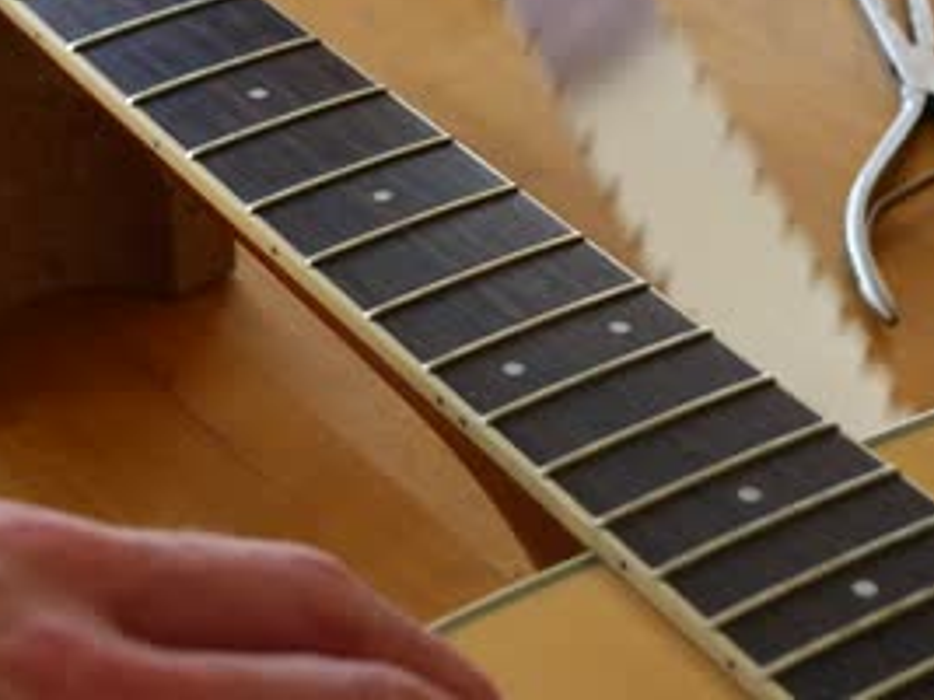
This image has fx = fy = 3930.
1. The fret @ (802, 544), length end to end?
Approximately 5.1cm
